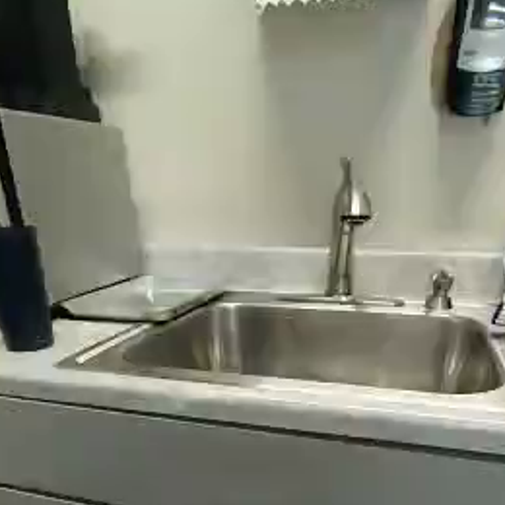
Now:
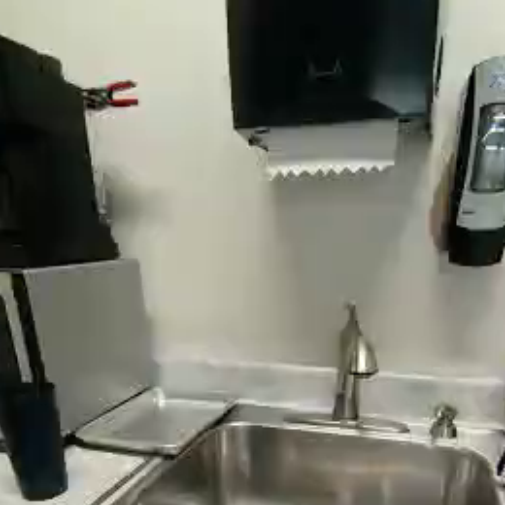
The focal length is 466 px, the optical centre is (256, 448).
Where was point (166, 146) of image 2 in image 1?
[149, 0]
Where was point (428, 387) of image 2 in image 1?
[424, 263]
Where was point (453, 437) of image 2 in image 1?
[448, 309]
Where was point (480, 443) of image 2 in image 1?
[476, 312]
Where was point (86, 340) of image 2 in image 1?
[69, 205]
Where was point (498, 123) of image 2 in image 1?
out of view
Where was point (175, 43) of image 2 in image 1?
out of view
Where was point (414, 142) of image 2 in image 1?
out of view
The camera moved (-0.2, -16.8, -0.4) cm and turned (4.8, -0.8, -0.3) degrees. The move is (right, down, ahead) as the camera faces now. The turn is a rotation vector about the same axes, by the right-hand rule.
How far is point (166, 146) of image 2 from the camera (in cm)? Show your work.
Same point in image 1: (149, 0)
Lens distortion: too large to triangulate
Estimated depth ≈ 97.5 cm
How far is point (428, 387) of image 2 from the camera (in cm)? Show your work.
Same point in image 1: (424, 263)
Lens distortion: small
Corrected for the turn = (424, 263) rotated by (-4.8, 0.8, 0.3) degrees = (427, 307)
Parallax in y = 307 - 387 = -80 px
Pixels from centre = 307 - 448 = -141 px
Depth = (focal length · move down - pixels from centre · move ahead) / parallax = (466 · (-16.8) - (-141) · (-0.4)) / (-80) = (-7828.8 - 56.4) / (-80) = -7885.2 / (-80) = 98.6 cm
